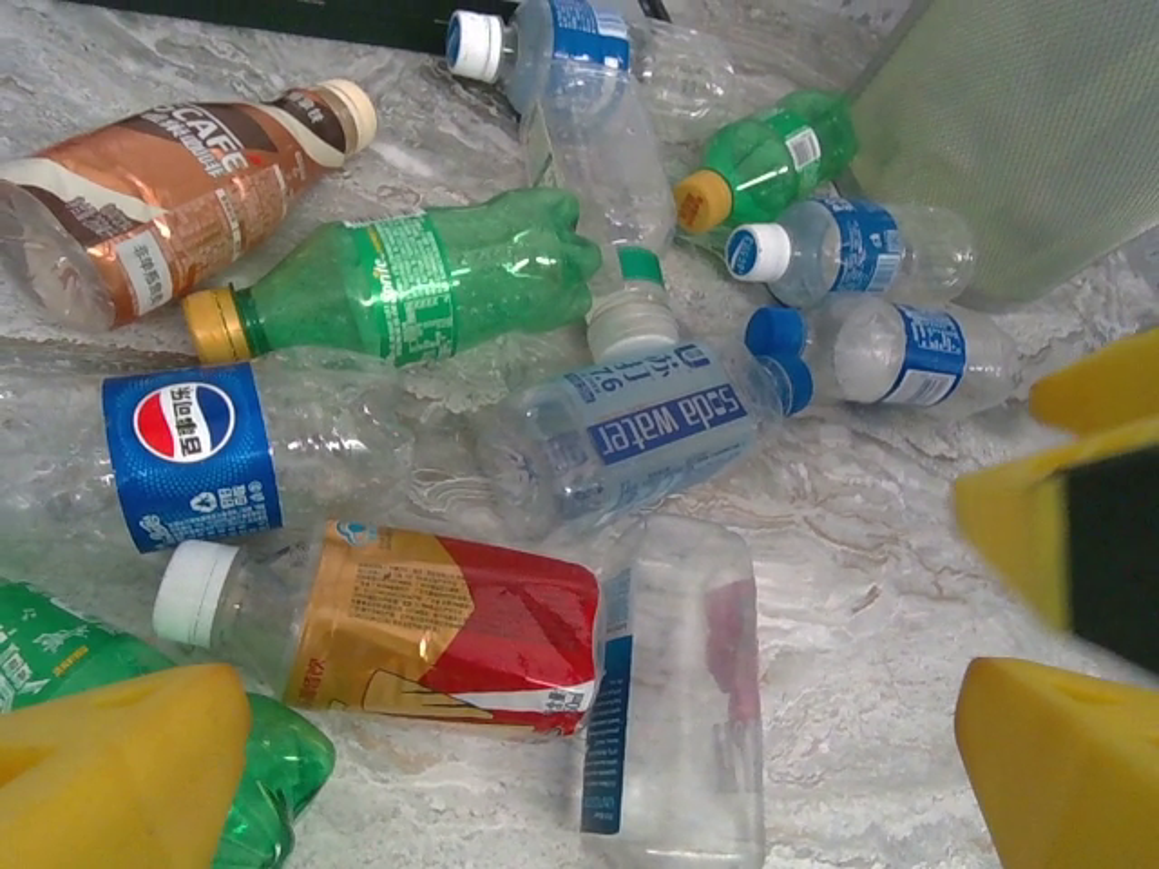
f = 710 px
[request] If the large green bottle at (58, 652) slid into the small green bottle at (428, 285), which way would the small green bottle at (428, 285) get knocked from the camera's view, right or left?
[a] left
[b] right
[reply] b
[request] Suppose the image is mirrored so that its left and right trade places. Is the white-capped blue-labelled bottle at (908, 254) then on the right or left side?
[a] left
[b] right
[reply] a
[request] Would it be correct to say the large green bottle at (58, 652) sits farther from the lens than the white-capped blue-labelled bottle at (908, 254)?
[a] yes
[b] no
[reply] b
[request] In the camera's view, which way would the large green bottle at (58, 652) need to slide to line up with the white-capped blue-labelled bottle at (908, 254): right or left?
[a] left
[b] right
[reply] b
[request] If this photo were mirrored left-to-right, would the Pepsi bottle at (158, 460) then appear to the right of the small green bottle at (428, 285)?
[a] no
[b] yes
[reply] b
